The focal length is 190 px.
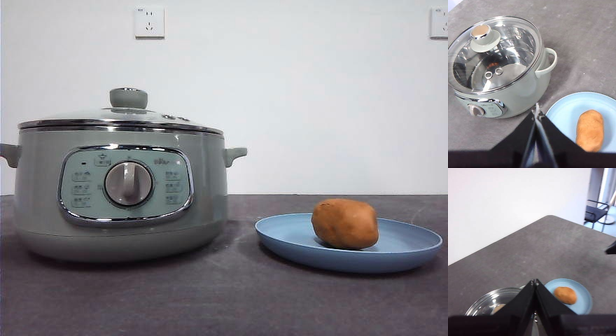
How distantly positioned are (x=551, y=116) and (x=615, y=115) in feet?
0.460

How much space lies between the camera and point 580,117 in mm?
383

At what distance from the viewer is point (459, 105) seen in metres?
0.538

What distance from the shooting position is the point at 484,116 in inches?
16.85

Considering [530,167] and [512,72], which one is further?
[512,72]

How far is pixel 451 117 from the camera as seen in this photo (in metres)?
0.519

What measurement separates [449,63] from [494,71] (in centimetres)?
12.7

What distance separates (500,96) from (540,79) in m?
0.095

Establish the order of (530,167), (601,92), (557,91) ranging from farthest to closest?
(557,91) → (601,92) → (530,167)

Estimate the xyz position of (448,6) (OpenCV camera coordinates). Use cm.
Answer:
(-63.3, -59.0, 142.6)

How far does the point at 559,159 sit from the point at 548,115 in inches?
14.50

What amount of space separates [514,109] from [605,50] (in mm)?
310

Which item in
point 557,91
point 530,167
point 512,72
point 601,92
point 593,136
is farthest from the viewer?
point 512,72

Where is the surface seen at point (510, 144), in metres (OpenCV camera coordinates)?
(-0.009, 0.027, 0.084)

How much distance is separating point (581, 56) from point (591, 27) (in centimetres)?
12.5

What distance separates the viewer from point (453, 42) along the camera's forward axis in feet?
1.515

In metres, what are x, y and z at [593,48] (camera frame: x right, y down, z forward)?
(0.181, -0.103, 0.539)

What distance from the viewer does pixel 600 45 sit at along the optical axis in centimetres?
54.1

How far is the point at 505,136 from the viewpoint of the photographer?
1.487 ft

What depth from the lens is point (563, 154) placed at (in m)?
0.065

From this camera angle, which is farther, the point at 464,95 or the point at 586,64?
the point at 586,64

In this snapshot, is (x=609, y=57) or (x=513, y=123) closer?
(x=513, y=123)

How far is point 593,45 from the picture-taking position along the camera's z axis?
54.6 cm
